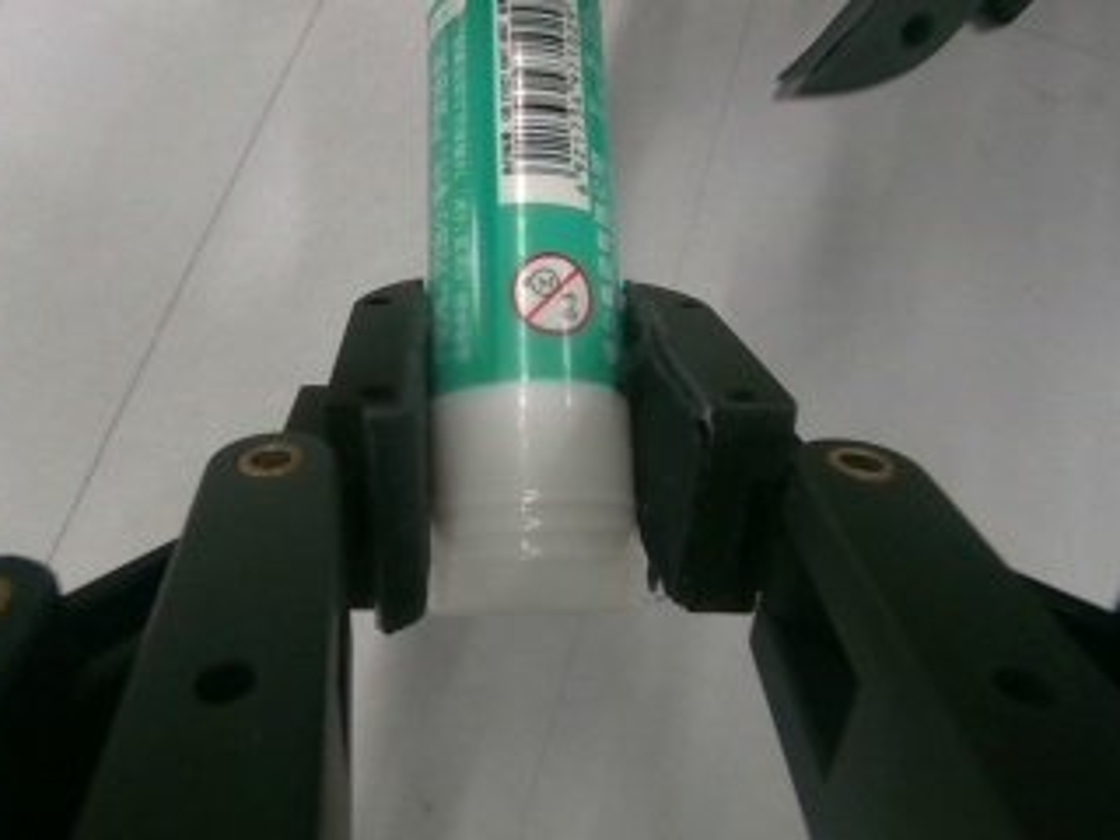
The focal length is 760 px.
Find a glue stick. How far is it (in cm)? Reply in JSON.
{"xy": [530, 449], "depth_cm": 7.6}
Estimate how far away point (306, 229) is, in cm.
15.2
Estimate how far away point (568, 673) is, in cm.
13.5
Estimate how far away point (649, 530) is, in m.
0.08
